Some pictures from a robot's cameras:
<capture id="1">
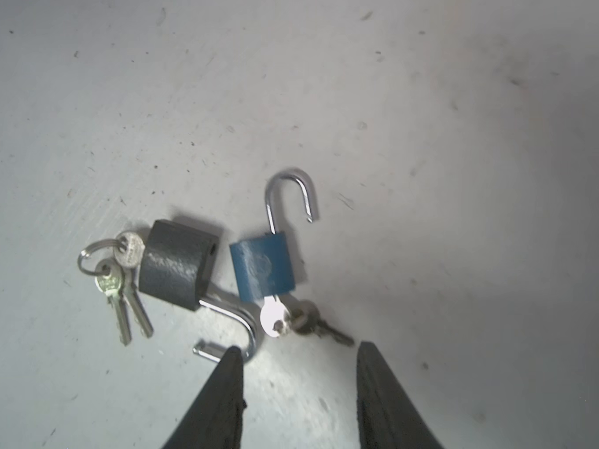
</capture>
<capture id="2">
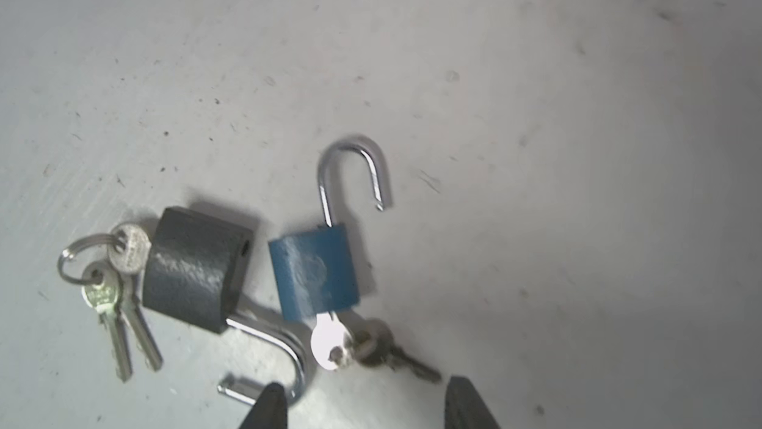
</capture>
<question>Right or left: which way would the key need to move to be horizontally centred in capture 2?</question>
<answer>right</answer>
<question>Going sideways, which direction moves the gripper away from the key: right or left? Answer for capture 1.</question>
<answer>right</answer>
